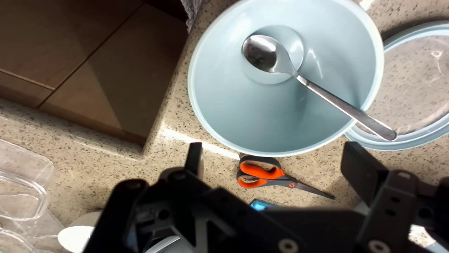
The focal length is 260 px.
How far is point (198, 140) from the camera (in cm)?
40.1
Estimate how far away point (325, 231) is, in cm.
8.5
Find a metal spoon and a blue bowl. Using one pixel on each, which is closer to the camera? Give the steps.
Metal spoon: pixel (333, 99), depth ≈ 27.9 cm
Blue bowl: pixel (280, 112), depth ≈ 34.8 cm
Comparison: 27.9 < 34.8
Closer to the camera: metal spoon
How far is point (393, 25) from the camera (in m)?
0.287
